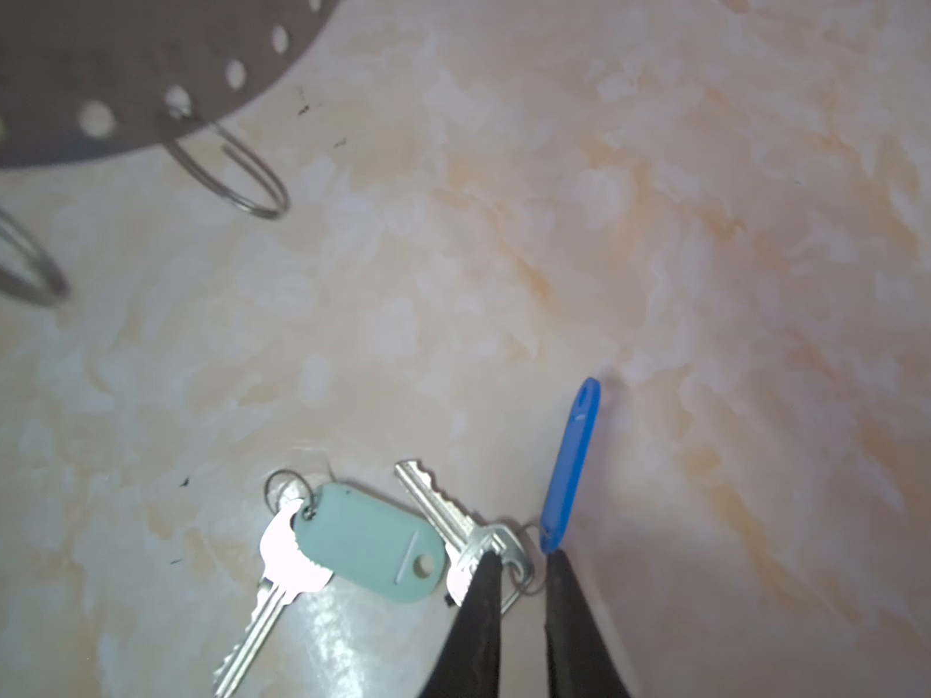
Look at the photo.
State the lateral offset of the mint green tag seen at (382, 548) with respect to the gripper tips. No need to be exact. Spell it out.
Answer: four centimetres left
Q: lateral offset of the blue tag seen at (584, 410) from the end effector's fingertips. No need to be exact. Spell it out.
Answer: two centimetres right
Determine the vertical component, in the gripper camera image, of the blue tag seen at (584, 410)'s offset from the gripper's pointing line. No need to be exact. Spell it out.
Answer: two centimetres up
